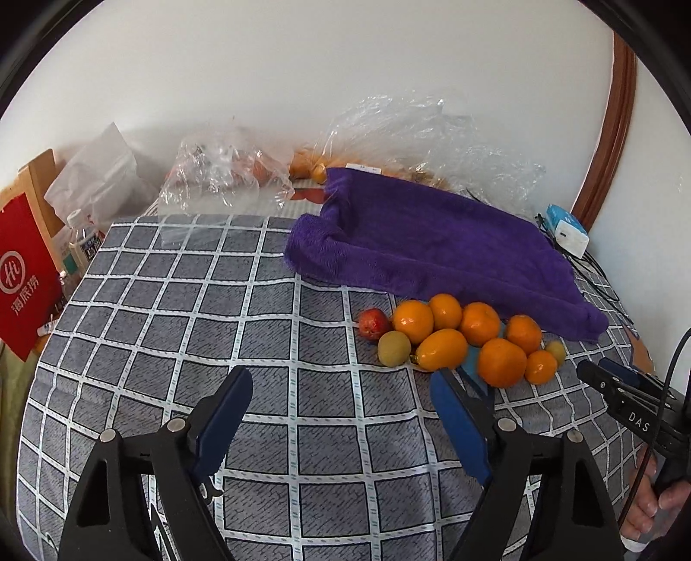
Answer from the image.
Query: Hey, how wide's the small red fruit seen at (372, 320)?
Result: Looks like 2.3 cm.
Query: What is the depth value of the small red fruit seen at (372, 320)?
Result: 19.0 cm.
